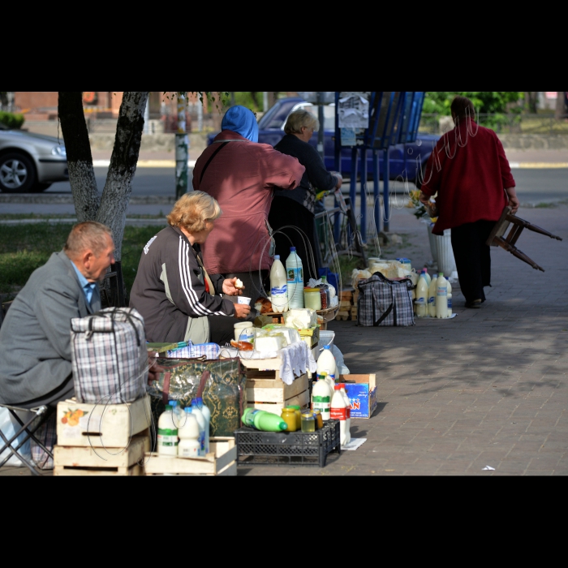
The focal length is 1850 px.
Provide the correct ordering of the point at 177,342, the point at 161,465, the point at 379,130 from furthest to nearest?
the point at 379,130
the point at 177,342
the point at 161,465

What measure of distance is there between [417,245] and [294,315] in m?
14.9

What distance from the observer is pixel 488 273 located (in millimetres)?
19141

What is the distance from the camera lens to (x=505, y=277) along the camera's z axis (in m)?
22.3

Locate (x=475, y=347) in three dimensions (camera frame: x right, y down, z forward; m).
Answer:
(1.59, 0.53, 15.36)

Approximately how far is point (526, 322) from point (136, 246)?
8218 mm

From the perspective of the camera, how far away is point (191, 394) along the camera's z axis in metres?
10.1

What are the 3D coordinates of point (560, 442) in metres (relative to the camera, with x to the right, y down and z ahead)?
(1.58, 0.91, 10.59)

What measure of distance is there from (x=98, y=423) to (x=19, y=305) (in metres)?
0.83

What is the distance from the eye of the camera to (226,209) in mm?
13586

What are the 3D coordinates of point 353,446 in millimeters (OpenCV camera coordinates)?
(395, 927, 10547)

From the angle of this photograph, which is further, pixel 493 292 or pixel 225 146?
pixel 493 292

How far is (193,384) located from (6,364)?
1181 millimetres

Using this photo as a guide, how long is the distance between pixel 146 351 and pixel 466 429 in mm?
2616

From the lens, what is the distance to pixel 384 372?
551 inches

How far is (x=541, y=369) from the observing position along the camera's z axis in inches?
549

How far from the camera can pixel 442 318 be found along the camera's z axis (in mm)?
17656

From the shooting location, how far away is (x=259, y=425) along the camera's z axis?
1005cm

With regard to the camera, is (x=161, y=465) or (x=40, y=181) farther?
(x=40, y=181)

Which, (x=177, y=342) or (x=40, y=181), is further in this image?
(x=40, y=181)

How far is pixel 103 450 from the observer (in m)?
8.94

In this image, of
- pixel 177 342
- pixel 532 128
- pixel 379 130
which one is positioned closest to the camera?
pixel 177 342

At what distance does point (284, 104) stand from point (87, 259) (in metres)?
29.0
